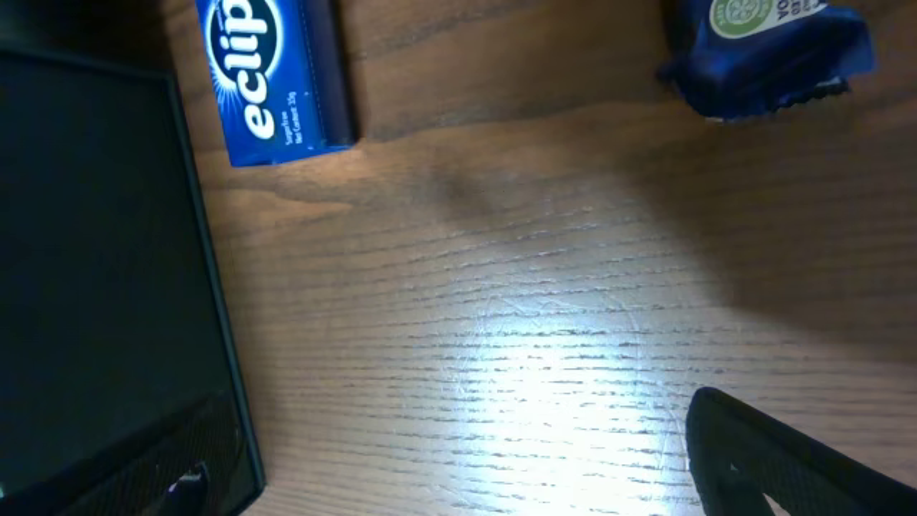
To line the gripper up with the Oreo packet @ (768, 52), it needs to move 6 centimeters right.
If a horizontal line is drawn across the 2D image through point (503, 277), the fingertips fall below it.
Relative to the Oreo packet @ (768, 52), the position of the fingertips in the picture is lower.
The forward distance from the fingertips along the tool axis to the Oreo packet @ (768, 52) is 3 centimeters.
